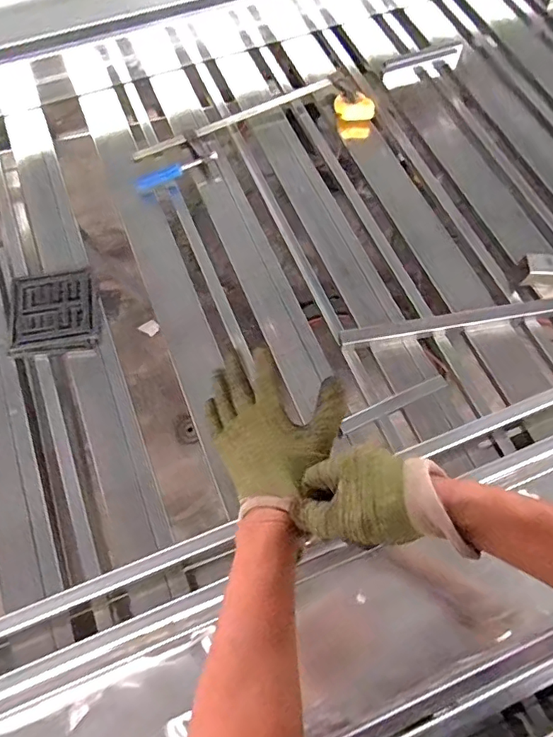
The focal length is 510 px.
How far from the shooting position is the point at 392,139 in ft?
3.515

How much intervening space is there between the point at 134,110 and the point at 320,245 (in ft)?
1.818

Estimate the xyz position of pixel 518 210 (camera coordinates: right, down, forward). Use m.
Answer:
(0.464, -0.302, 0.967)

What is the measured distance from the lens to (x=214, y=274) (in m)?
0.933

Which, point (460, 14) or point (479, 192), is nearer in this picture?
point (479, 192)

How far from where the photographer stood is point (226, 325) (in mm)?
891

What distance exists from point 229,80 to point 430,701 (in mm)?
1232

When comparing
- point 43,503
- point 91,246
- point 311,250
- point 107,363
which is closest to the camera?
point 43,503

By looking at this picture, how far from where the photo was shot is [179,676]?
1.926 ft

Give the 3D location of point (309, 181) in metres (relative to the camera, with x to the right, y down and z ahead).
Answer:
(0.067, -0.381, 1.030)

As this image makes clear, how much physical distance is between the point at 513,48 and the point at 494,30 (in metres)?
0.085

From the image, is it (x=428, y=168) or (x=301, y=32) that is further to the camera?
(x=301, y=32)

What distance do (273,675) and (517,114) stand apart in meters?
1.242

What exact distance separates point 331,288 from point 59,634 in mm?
680

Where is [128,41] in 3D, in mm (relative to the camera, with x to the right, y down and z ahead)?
(-354, -781, 1206)

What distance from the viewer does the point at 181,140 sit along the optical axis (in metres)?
1.075

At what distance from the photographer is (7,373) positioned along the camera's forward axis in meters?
0.841

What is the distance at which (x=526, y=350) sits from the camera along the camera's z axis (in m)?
0.867

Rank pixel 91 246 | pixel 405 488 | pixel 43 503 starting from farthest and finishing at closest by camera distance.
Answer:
pixel 91 246
pixel 43 503
pixel 405 488

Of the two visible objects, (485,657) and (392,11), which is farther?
(392,11)

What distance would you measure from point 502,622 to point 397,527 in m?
0.344

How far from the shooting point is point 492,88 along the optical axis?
119.7 cm

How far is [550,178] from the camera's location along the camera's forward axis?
43.57 inches
